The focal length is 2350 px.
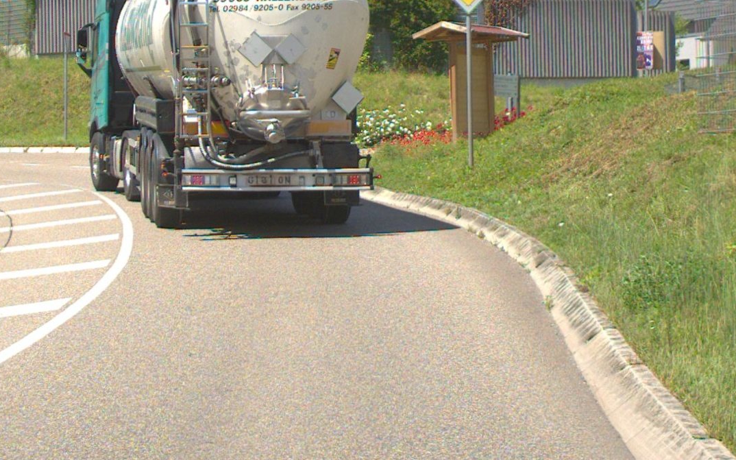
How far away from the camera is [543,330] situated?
17152 millimetres

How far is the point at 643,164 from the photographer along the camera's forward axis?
1098 inches

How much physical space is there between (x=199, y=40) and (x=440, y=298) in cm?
805

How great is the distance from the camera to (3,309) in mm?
18880

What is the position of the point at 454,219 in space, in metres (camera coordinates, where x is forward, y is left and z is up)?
(31.59, -1.16, 0.15)

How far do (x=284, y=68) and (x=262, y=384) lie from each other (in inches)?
536

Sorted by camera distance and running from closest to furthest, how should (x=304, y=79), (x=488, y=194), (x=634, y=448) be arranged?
(x=634, y=448)
(x=304, y=79)
(x=488, y=194)

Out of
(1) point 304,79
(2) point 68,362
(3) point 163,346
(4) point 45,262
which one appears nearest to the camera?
(2) point 68,362

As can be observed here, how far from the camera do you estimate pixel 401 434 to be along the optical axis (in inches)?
463

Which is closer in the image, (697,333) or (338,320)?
(697,333)

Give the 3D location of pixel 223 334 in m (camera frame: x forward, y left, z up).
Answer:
(16.92, 1.04, -0.75)

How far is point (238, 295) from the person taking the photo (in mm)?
20284

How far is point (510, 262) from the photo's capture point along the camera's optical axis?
24.3 metres

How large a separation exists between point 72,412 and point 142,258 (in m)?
12.7

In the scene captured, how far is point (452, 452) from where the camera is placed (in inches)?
442

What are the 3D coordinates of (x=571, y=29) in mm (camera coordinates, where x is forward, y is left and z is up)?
(75260, -6514, 6372)

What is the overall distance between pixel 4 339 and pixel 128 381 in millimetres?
2669

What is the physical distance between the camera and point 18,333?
55.5 ft

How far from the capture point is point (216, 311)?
62.1 feet

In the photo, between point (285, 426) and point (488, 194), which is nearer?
point (285, 426)

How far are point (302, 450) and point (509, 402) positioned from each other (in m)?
2.11

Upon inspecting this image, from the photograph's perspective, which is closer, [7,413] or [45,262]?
[7,413]

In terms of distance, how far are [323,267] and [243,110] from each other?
4.22m
